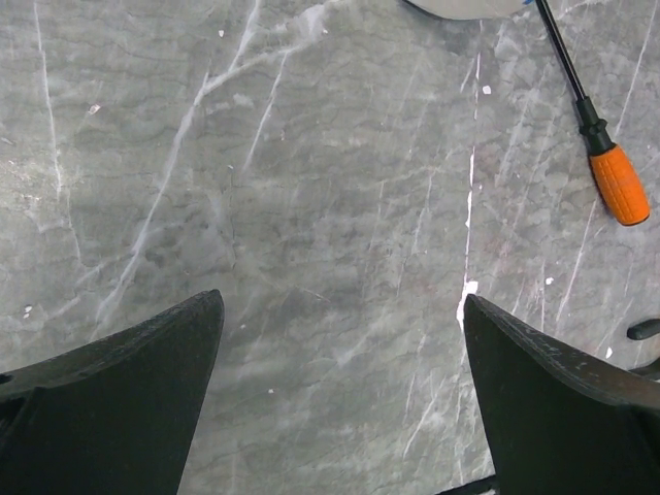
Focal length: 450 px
What's the range from the camera to the point at [228, 103]?
A. 20.1 centimetres
B. 9.8 centimetres
A
What is the distance between the camera and the point at [601, 461]?
A. 3.1 centimetres
B. 6.3 centimetres
B
From this vantage point, how far off is the point at [494, 164]?
A. 6.7 centimetres
B. 28.0 centimetres
C. 13.7 centimetres
D. 3.3 centimetres
B
Which is farther out, the point at [516, 66] or the point at [341, 153]?
A. the point at [341, 153]
B. the point at [516, 66]
B
how far is the point at [516, 66] from the point at [389, 51] in real life
A. 10.3 centimetres
B. 25.0 centimetres
C. 16.0 centimetres
D. 39.0 centimetres
A
Estimate depth: the point at [476, 113].
A. 27.1 centimetres
B. 13.7 centimetres
A
How far are the point at [228, 103] and the point at [494, 164] from each other?
A. 10.3 centimetres
B. 17.1 centimetres
B
